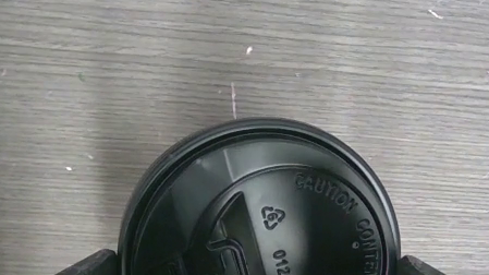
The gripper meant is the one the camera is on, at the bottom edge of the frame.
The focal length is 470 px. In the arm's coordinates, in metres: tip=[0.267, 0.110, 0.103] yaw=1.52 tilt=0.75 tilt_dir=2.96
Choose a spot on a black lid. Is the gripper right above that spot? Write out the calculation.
Black lid: pixel (258, 238)
Where the gripper would land: (254, 266)
Error right in the picture ≈ 0.000 m
Error up in the picture ≈ 0.010 m
Picture right, in the arm's axes = (cos(yaw), sin(yaw)) = (cos(1.52), sin(1.52)) = (0.051, 0.999)
Picture up, in the arm's axes = (-sin(yaw), cos(yaw)) = (-0.999, 0.051)
Move = error right · picture right + error up · picture up = 0.000 · (0.051, 0.999) + 0.010 · (-0.999, 0.051) = (-0.010, 0.001) m
Goal = tip + move = (0.267, 0.110) + (-0.010, 0.001) = (0.257, 0.111) m
Distance to move = √((-0.010)² + 0.001²) = 0.010 m
Lined up (within 0.02 m)? 0.010 < 0.02, so yes
